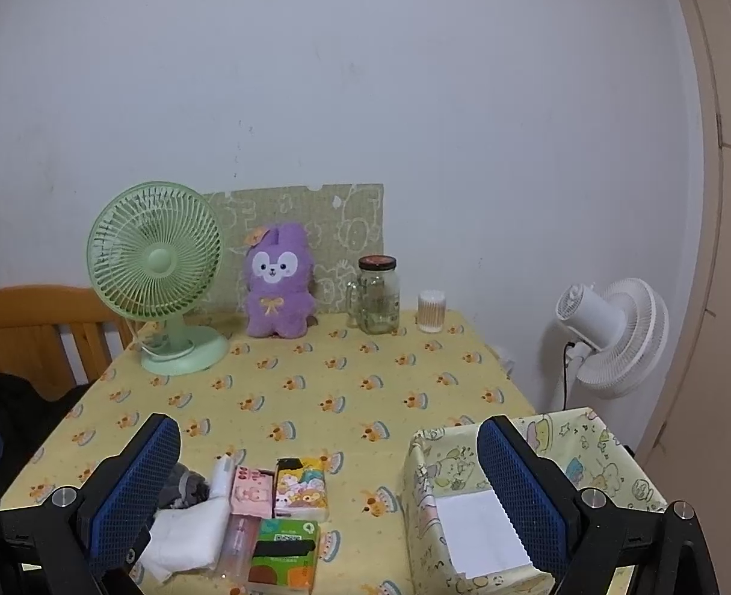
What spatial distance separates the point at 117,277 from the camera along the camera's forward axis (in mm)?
446

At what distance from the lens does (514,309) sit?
2.854 feet

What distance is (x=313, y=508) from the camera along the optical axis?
30.7 cm

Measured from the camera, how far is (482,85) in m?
0.690

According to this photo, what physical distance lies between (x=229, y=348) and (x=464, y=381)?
0.428 m

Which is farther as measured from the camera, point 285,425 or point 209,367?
point 209,367

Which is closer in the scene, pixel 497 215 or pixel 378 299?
pixel 378 299

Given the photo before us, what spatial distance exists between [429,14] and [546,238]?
58.2cm

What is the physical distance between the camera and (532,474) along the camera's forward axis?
8.0 centimetres

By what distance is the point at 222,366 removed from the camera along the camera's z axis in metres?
0.600

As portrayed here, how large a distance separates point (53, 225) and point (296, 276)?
0.645 m

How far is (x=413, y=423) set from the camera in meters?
0.465

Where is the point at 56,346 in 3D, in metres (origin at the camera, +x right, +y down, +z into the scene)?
(-0.833, 0.125, 0.742)

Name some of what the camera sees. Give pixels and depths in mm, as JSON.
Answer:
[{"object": "grey sock", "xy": [186, 488], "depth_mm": 300}, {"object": "white cloth", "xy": [186, 539], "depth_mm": 234}, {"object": "fabric box", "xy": [426, 509], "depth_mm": 227}, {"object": "green tissue pack", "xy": [286, 554], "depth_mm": 251}]

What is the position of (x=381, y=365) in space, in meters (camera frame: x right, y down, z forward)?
(0.027, 0.112, 0.611)

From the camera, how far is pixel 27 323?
27.44 inches

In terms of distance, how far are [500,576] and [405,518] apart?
0.576 ft

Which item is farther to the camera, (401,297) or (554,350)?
(554,350)
